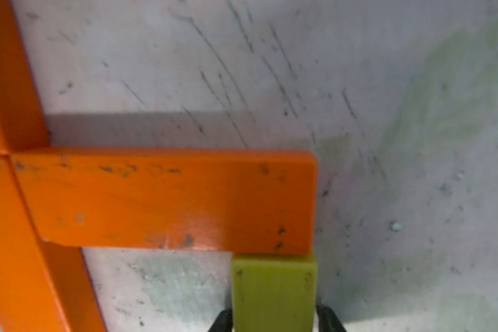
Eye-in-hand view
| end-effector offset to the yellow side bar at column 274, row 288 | right: 0.001 metres / up: 0.029 metres / back: 0.011 metres |
